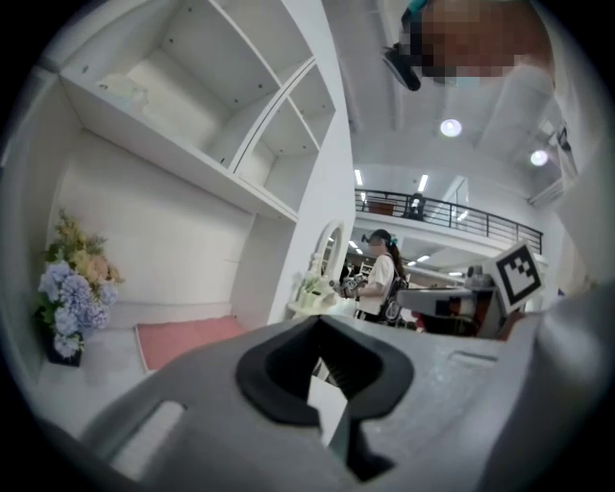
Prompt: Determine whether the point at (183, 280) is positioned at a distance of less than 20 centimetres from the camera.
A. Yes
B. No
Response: B.

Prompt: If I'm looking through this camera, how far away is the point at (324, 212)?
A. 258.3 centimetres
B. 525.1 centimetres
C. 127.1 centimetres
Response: C.

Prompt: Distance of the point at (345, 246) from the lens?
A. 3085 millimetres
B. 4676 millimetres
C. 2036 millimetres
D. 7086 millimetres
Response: C.

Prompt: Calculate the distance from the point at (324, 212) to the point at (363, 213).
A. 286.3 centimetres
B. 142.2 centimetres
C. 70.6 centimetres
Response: A.

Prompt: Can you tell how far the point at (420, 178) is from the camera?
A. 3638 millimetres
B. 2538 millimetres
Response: A.

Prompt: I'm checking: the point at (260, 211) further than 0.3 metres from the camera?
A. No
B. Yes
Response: B.

